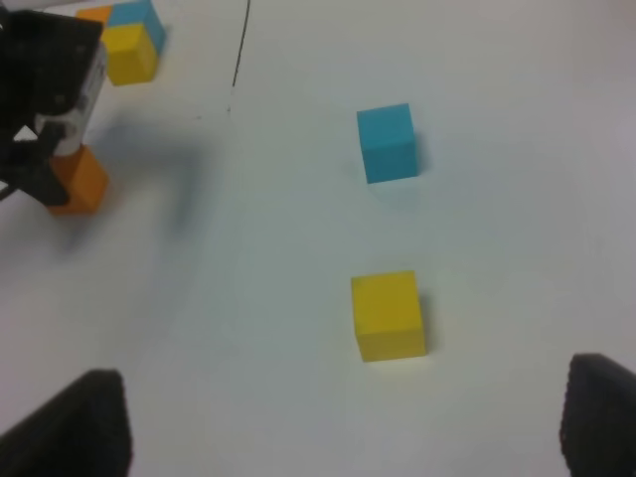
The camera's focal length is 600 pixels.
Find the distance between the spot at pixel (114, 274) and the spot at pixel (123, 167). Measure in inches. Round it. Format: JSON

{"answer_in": 4}

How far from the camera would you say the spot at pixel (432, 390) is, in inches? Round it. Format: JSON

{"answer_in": 14}

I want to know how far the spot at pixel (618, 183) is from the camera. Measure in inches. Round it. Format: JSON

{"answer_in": 16}

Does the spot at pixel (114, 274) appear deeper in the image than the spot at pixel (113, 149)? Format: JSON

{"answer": false}

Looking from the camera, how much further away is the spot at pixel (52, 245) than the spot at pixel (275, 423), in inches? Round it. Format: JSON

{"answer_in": 5}

